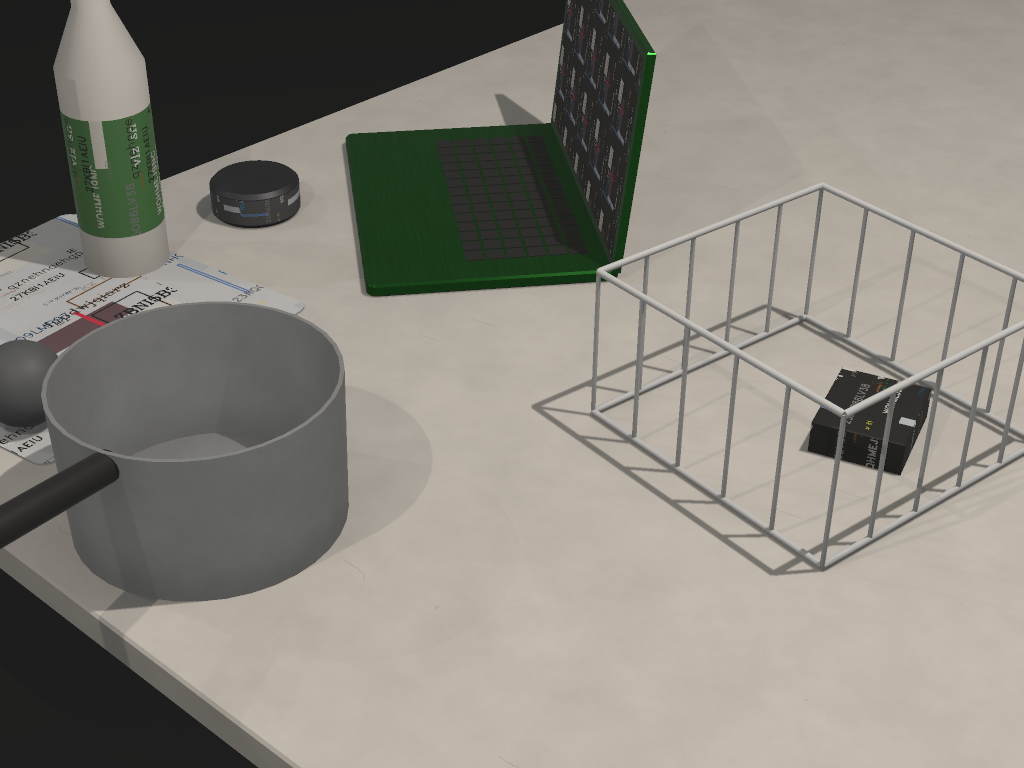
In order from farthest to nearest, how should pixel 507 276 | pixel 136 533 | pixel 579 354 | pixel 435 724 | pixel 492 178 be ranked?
1. pixel 492 178
2. pixel 507 276
3. pixel 579 354
4. pixel 136 533
5. pixel 435 724

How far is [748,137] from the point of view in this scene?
5.462 ft

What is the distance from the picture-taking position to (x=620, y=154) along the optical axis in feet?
4.48

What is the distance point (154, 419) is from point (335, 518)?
0.596ft

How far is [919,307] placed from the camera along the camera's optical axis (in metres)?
1.36

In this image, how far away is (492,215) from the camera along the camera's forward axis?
1477 millimetres

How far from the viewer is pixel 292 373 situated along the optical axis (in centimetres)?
114.1

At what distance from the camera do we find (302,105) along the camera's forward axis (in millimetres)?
3496

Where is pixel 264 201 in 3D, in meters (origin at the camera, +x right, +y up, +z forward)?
(-0.232, 0.171, 1.463)

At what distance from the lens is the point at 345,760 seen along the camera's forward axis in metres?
0.91

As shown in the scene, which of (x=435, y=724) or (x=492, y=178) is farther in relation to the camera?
(x=492, y=178)

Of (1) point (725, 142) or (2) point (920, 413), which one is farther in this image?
(1) point (725, 142)

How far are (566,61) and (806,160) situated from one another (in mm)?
269

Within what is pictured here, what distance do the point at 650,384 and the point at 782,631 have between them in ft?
0.96

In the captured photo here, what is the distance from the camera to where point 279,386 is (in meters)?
1.15

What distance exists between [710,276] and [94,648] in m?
1.02

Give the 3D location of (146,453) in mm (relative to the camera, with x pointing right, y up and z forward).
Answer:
(-272, -52, 1162)
